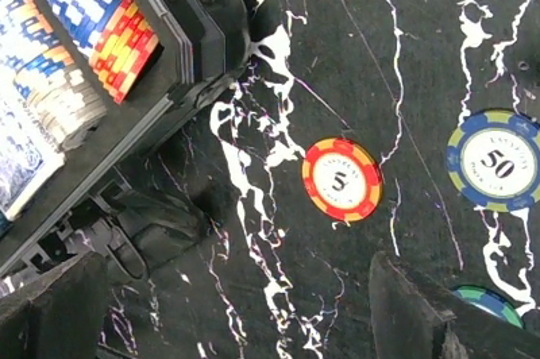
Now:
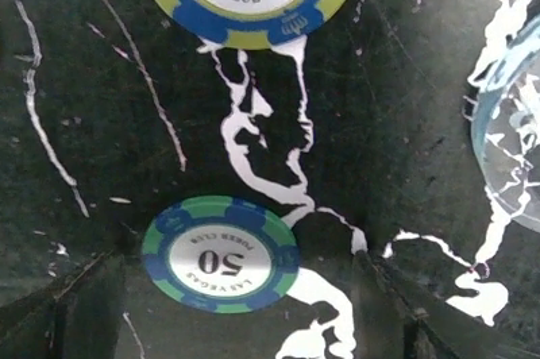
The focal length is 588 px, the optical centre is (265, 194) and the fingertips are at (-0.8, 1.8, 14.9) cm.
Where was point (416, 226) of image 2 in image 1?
out of view
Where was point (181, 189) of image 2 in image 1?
[459, 280]
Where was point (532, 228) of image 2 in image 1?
out of view
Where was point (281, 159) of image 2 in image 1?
[515, 273]
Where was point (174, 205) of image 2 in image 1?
[454, 289]
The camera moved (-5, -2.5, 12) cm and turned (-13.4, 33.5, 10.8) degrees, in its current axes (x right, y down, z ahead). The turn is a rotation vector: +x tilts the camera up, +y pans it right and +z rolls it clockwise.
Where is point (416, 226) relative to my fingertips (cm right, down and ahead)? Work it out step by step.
Match in image 1: out of view, so can't triangulate
Estimated depth ≈ 14.2 cm
Right of the camera = (x - centre x) * depth / focal length = (416 - 265) * 14.2 / 588 = 3.6 cm
Down from the camera = (y - centre y) * depth / focal length = (226 - 194) * 14.2 / 588 = 0.8 cm
Offset = (right, down, depth) - fingertips = (3.6, 0.8, 14.2) - (-0.8, 1.8, 14.9) = (4.4, -1.0, -0.7) cm
Between the fingers? maybe
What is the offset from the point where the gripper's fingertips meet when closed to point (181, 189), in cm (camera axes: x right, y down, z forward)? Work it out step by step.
Match in image 1: (459, 280)
Lens distortion: small
Without the rotation = (459, 280) rotated by (13.4, -33.5, -10.8) degrees = (104, 134)
Disparity in x = 104 - 181 = -77 px
Pixels from centre = 104 - 265 = -161 px
Depth = (focal length * move right - pixels from centre * move ahead) / disparity = (588 * (-5) - (-161) * 12) / (-77) = (-2940 - (-1932)) / (-77) = -1008 / (-77) = 13.1 cm
Right of the camera = (x - centre x) * depth / focal length = (181 - 265) * 13.1 / 588 = -1.9 cm
Down from the camera = (y - centre y) * depth / focal length = (189 - 194) * 13.1 / 588 = -0.1 cm
Offset = (right, down, depth) - fingertips = (-1.9, -0.1, 13.1) - (-0.8, 1.8, 14.9) = (-1.1, -1.9, -1.8) cm
Between the fingers? no
